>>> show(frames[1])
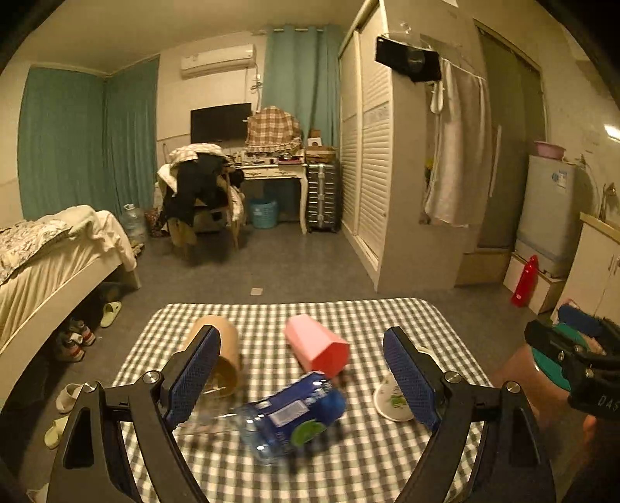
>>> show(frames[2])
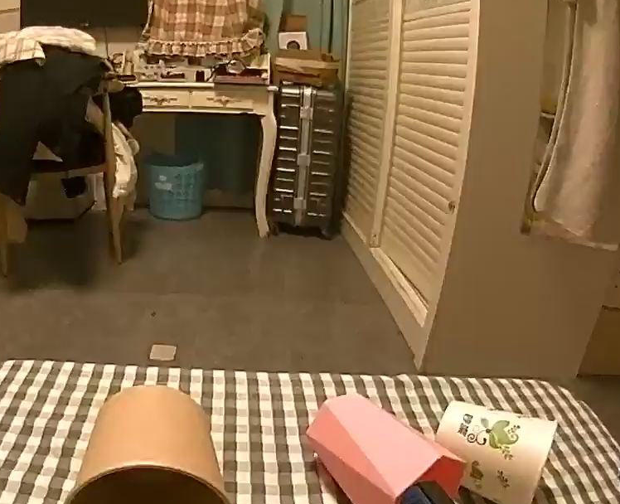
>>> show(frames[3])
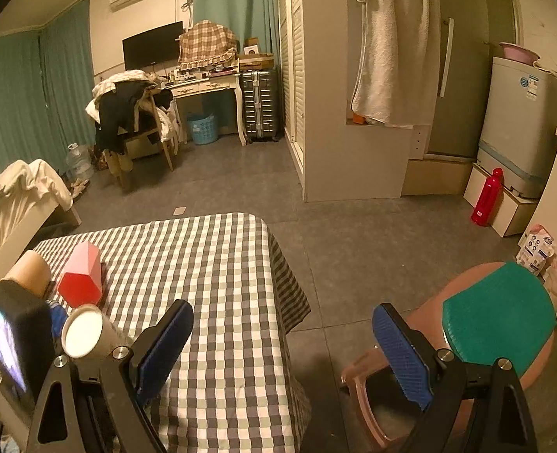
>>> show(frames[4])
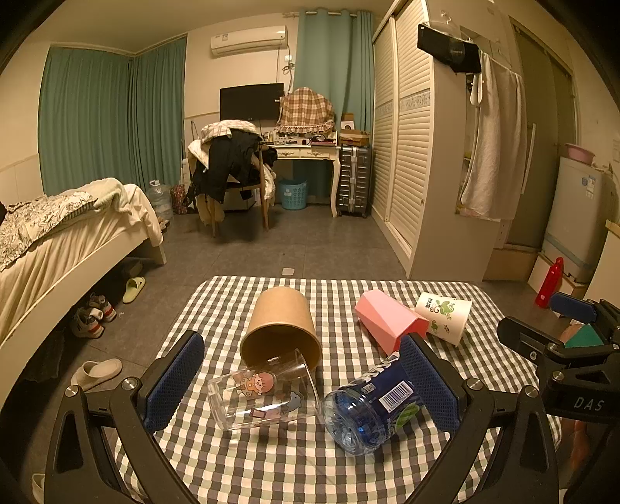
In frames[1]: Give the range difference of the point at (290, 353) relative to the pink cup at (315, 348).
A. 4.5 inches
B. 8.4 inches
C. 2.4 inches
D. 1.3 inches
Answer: C
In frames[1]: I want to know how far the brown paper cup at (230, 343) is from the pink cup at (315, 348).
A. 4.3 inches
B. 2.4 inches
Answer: A
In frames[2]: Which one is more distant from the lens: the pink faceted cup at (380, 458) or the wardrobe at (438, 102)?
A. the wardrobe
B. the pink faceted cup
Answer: A
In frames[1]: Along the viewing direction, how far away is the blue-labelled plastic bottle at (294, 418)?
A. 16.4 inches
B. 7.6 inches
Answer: B
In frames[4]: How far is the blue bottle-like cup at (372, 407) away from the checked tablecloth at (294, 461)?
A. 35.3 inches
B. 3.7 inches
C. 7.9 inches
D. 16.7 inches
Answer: B
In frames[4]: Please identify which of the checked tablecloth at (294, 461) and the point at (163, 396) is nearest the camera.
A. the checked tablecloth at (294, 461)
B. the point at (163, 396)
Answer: B
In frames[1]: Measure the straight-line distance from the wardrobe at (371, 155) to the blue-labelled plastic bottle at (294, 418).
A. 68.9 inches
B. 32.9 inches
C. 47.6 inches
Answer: A
